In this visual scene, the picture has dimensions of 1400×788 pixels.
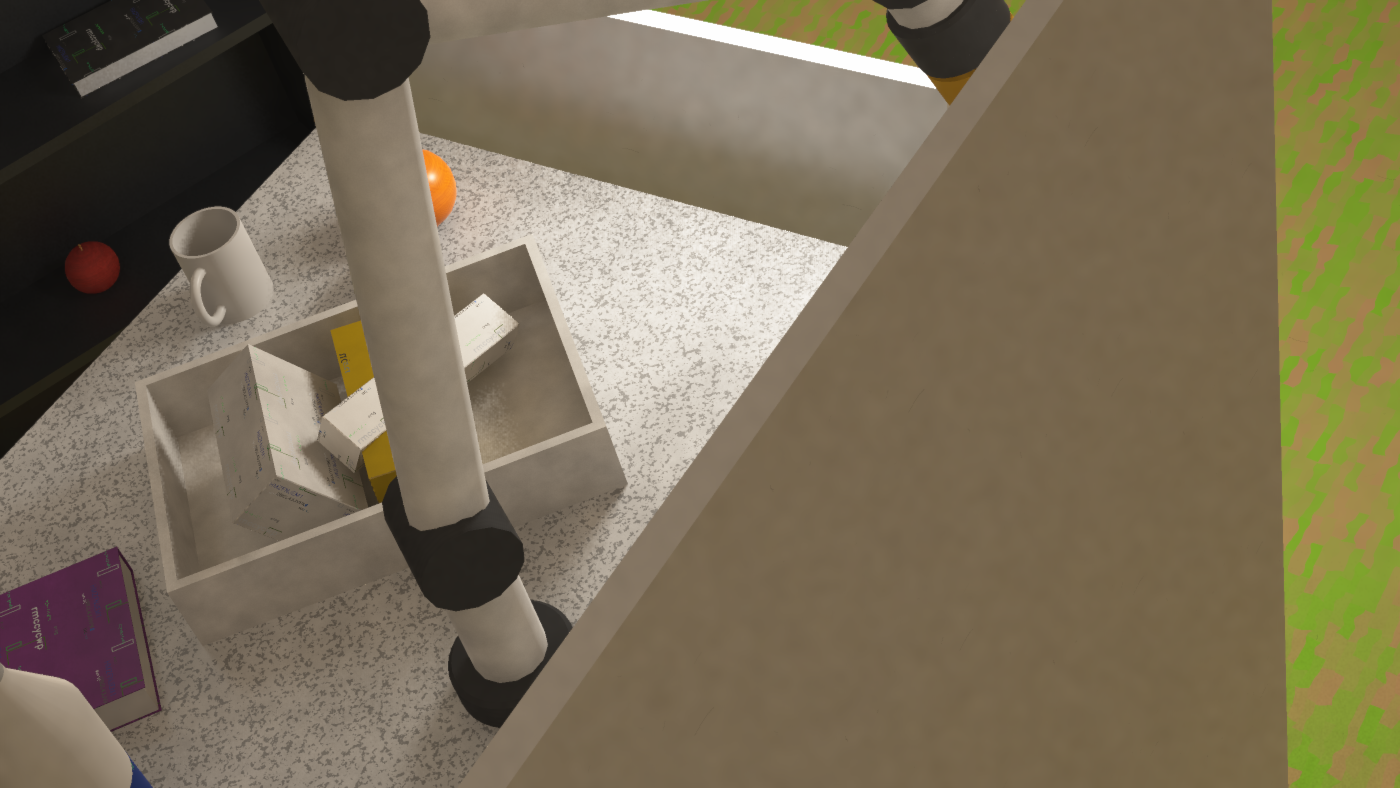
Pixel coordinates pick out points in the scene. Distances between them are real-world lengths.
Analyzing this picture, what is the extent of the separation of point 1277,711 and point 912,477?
41.27 inches

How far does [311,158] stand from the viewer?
2169 mm

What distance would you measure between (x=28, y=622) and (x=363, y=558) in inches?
11.54

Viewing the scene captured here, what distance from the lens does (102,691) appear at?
1.699 m

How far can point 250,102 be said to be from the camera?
2861 mm

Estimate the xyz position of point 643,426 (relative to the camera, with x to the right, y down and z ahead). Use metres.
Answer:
(-0.049, 0.028, 1.815)

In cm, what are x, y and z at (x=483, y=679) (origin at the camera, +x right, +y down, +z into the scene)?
(-16.7, 22.1, 162.3)

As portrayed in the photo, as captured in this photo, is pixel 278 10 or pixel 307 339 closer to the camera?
pixel 278 10

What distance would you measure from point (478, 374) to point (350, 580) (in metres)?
0.243

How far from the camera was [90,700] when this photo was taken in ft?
5.562

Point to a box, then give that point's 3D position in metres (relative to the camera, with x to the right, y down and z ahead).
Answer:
(279, 447), at (-0.348, 0.044, 1.737)

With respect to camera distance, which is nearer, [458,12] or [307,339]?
[458,12]

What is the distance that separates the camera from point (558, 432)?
182.7 centimetres

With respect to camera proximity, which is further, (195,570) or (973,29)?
(195,570)

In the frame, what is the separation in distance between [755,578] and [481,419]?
0.860 metres

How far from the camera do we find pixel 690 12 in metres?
3.419

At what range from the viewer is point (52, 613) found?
1769mm

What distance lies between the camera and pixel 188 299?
6.758 feet
